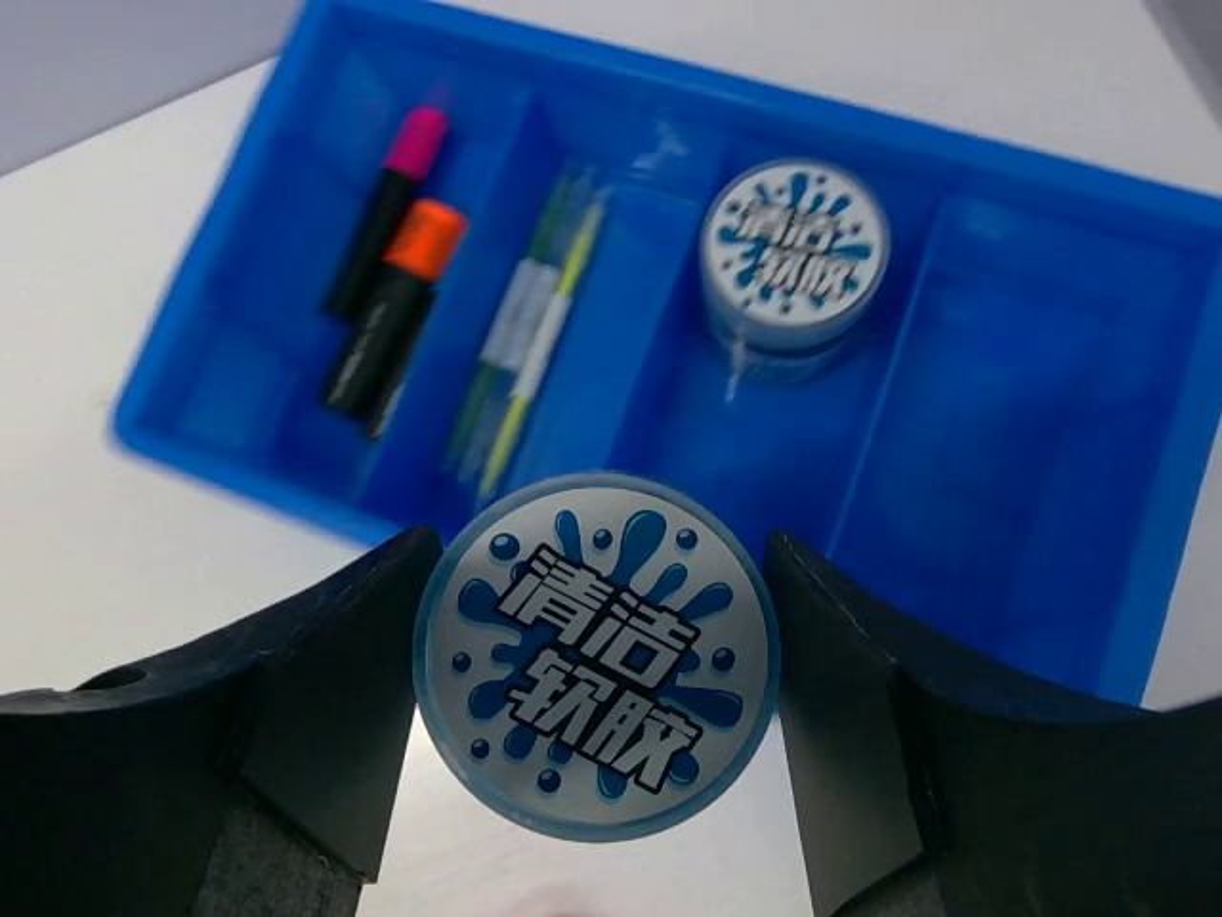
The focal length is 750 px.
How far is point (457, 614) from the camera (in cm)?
11.7
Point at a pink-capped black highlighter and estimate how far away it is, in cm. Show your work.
Location: (422, 132)
Endpoints: (335, 316), (434, 107)
Apparent size = sqrt((434 - 335)^2 + (316 - 107)^2) = 231 px
Real size: about 10.6 cm
Depth = focal length * real size / apparent size = 750 * 10.6 / 231 = 34.4 cm
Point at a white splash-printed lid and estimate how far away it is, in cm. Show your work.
Location: (596, 658)
Endpoints: (596, 474), (596, 839)
Apparent size = 839 - 474 = 365 px
Real size: about 5.6 cm
Depth = focal length * real size / apparent size = 750 * 5.6 / 365 = 11.5 cm
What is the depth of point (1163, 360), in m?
0.242
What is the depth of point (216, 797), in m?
0.070
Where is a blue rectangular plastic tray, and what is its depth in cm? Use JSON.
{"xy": [995, 463], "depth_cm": 30.5}
